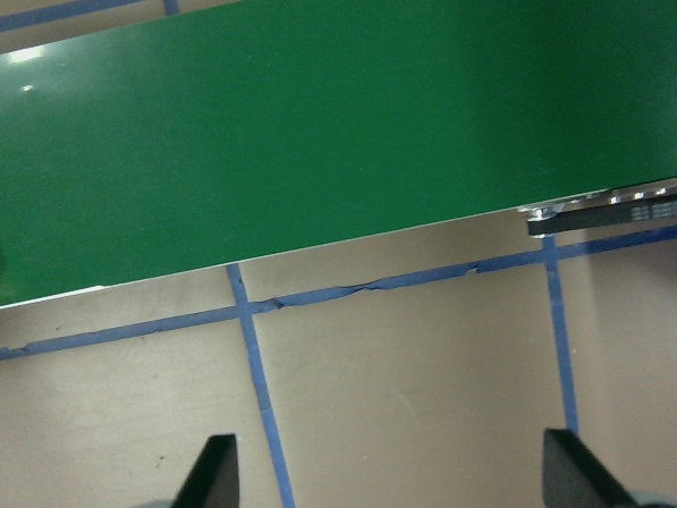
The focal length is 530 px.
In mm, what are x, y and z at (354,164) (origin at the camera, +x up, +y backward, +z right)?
(54, -322, 10)

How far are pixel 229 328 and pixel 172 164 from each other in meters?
0.144

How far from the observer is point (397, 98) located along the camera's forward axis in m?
0.317

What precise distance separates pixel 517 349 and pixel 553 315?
0.125ft

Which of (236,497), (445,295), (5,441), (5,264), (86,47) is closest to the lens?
(236,497)

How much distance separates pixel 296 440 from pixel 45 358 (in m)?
0.209

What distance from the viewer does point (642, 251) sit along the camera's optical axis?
393mm

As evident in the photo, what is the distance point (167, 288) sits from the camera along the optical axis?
0.409 m

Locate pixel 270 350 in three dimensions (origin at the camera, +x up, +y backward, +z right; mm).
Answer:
(-76, -416, -53)

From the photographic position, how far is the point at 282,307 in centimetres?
41.0

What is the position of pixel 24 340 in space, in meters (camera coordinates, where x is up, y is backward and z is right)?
(-0.068, -0.419, -0.248)

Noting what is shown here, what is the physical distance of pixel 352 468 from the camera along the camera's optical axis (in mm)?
431

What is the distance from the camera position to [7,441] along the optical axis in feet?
1.425

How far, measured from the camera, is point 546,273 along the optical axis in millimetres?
399

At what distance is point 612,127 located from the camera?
1.032 feet

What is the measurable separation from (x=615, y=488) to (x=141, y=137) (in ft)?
0.990

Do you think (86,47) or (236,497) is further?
(86,47)

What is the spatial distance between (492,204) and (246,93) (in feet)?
0.535

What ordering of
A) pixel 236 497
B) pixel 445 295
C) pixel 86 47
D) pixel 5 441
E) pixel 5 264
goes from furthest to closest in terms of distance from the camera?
pixel 5 441, pixel 445 295, pixel 5 264, pixel 86 47, pixel 236 497

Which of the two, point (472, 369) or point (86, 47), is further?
point (472, 369)

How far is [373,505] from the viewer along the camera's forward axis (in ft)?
1.431

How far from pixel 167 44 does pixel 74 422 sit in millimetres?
307

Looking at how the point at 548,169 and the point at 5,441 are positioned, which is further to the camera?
the point at 5,441
